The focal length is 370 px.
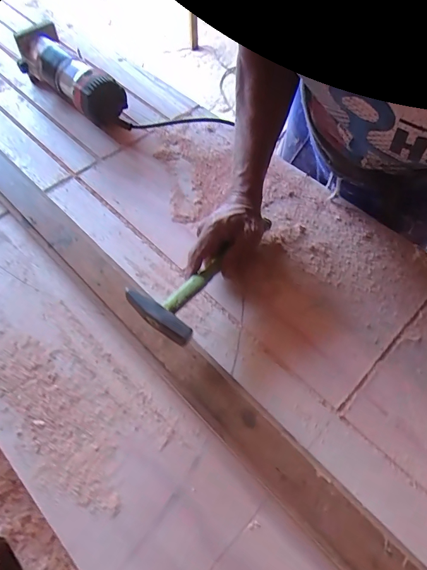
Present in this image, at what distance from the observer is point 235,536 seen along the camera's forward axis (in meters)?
0.359

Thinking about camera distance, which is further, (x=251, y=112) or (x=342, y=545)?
(x=251, y=112)

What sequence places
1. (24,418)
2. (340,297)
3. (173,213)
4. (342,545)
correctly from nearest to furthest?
(342,545) < (24,418) < (340,297) < (173,213)

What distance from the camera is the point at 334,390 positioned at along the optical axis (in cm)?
43.7

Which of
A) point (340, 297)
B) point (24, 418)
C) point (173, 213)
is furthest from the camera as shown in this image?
point (173, 213)

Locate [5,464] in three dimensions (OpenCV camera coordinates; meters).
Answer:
(-0.235, 0.202, 0.423)

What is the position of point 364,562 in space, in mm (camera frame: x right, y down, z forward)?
(136, 250, 339)

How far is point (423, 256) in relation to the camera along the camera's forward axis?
0.535m

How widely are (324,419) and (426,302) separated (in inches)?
8.63

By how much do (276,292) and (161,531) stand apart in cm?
29.9

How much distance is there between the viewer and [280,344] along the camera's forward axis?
1.531ft

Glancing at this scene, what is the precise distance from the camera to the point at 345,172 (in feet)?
1.678

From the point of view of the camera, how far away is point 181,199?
0.586 m

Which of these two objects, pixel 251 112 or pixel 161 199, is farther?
pixel 161 199

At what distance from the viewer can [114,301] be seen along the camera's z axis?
471 mm

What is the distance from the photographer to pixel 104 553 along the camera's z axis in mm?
349

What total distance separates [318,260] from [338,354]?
5.48 inches

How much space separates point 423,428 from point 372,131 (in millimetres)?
320

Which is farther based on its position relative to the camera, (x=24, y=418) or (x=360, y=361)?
(x=360, y=361)

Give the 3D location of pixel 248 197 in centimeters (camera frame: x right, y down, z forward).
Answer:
(4.6, -11.5, 49.4)

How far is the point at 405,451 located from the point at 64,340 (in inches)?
16.04

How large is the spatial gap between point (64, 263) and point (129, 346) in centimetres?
16.2

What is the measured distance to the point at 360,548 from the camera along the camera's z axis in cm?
34.4
